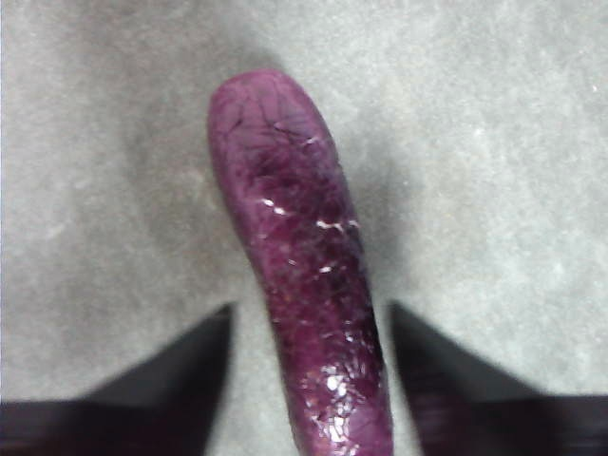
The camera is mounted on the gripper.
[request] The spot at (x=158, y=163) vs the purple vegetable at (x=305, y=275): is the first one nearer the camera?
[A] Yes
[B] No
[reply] B
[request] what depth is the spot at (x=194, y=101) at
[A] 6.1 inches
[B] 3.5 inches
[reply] A
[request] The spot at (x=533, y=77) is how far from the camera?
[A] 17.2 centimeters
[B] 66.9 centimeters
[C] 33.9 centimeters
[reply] A
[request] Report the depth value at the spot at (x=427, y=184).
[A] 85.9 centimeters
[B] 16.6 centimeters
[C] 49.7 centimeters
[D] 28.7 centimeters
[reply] B
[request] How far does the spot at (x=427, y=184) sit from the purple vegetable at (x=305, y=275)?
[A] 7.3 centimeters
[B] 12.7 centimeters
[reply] A
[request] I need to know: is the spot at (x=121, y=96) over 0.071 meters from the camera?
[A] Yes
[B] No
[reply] A
